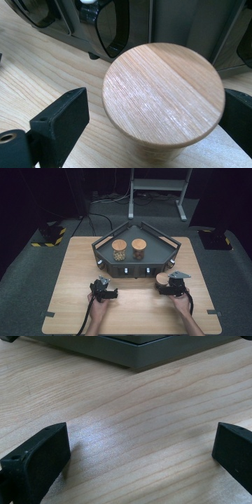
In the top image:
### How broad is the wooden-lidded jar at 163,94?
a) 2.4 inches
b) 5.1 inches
a

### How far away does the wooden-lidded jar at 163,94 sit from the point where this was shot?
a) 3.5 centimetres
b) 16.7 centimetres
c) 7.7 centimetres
c

